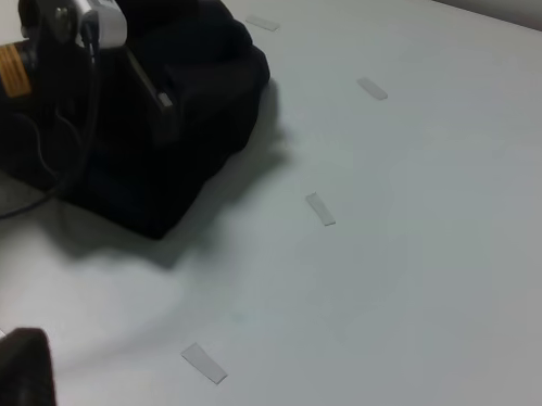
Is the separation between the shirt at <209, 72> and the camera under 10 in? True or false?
False.
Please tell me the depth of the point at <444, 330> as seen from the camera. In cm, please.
Approx. 42 cm.
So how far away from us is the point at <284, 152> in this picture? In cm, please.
Approx. 51 cm.
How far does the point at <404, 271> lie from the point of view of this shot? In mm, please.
Approx. 443 mm.
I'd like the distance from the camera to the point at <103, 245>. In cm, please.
Approx. 44 cm.
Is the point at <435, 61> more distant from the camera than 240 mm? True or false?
True.
